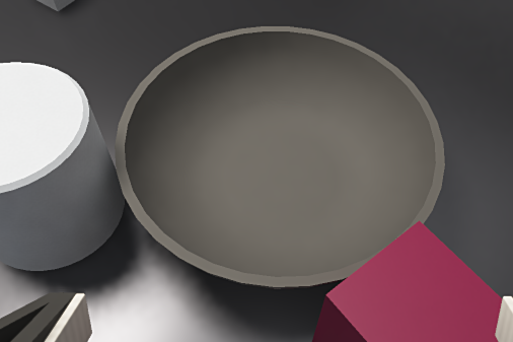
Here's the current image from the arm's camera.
end effector to the cylinder axial	5.1 centimetres
the cylinder left-right relation to gripper	left
forward distance from fingertips along the gripper's axis to the bowl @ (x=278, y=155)	11.1 centimetres
left-right and up-down from the tool axis to pixel (x=387, y=86)	right 3.5 centimetres, up 1.3 centimetres
forward end effector travel left to pixel (x=16, y=12)	17.6 centimetres
left/right shift for the bowl	left 0.7 centimetres
pixel (x=16, y=12) in-plane end effector correction	left 13.0 centimetres, up 3.4 centimetres
